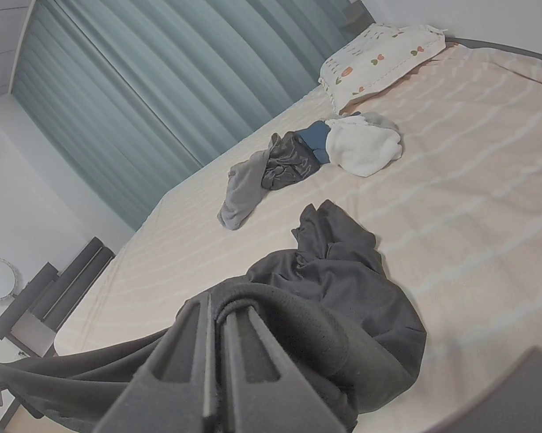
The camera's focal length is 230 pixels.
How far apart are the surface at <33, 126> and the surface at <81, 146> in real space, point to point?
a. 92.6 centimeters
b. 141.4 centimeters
a. 92.6 centimeters
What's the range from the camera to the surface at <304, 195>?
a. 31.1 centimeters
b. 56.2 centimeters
b. 56.2 centimeters
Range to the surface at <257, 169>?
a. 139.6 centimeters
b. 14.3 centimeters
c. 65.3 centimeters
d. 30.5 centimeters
c. 65.3 centimeters
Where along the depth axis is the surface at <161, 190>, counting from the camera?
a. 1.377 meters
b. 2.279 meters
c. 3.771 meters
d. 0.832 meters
b. 2.279 meters
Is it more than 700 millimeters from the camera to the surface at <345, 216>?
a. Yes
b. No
b. No
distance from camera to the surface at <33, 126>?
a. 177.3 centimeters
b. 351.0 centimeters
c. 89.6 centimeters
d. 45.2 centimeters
a. 177.3 centimeters
